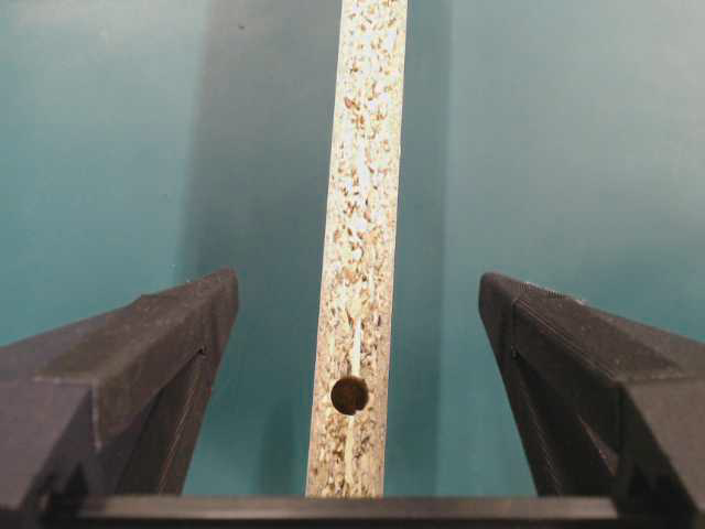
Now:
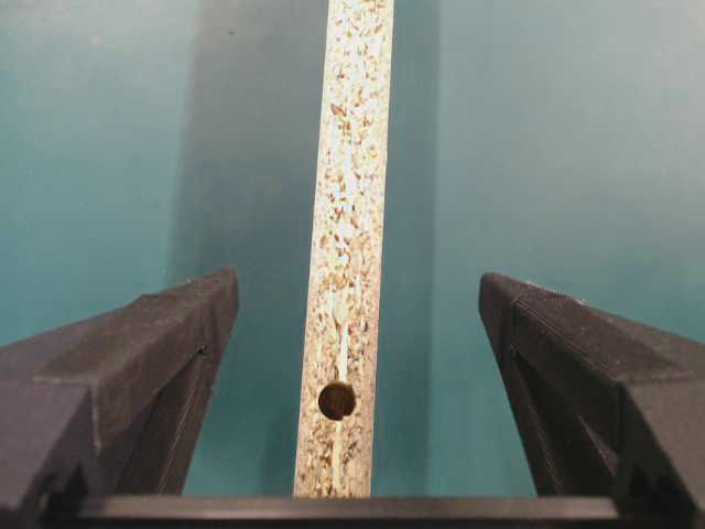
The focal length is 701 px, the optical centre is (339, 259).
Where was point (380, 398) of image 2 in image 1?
[391, 394]
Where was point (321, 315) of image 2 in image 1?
[334, 309]
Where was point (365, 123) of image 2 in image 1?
[378, 117]
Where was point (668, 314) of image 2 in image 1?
[677, 314]
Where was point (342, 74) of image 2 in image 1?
[355, 67]
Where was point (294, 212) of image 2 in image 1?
[303, 208]
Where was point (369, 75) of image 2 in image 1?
[383, 69]
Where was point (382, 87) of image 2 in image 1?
[396, 81]
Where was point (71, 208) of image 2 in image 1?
[78, 202]
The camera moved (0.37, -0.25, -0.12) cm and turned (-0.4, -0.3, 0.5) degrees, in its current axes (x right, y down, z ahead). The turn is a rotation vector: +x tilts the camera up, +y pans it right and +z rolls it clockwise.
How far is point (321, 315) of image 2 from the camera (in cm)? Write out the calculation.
In image 1: (334, 309)
Lens distortion: small
Corrected for the turn = (334, 309) rotated by (0.4, 0.3, -0.5) degrees = (338, 304)
Disparity in x = 338 - 321 = 17 px
Pixels from centre = 338 - 339 = -1 px
Depth = (focal length × move right - pixels from centre × move ahead) / disparity = (701 × 0.37 - (-1) × (-0.12)) / 17 = (259.37 - 0.12) / 17 = 259.25 / 17 = 15.2 cm
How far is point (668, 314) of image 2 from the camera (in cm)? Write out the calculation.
In image 1: (677, 314)
Lens distortion: small
Corrected for the turn = (677, 314) rotated by (0.4, 0.3, -0.5) degrees = (682, 306)
Disparity in x = 682 - 668 = 14 px
Pixels from centre = 682 - 339 = 343 px
Depth = (focal length × move right - pixels from centre × move ahead) / disparity = (701 × 0.37 - 343 × (-0.12)) / 14 = (259.37 - (-41.16)) / 14 = 300.53 / 14 = 21.5 cm
